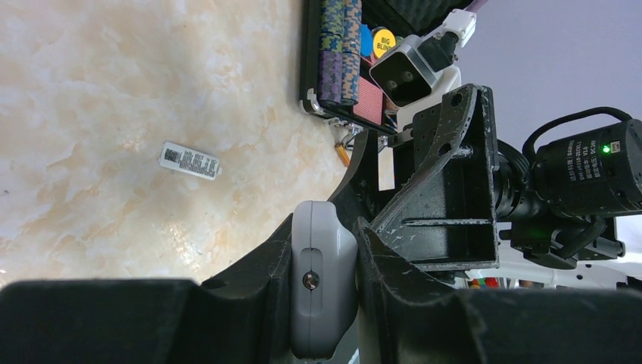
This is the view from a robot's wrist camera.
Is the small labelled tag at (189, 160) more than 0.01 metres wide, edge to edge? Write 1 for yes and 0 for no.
1
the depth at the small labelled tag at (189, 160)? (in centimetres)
32.0 centimetres, roughly.
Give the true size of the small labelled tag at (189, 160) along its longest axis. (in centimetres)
5.6 centimetres.
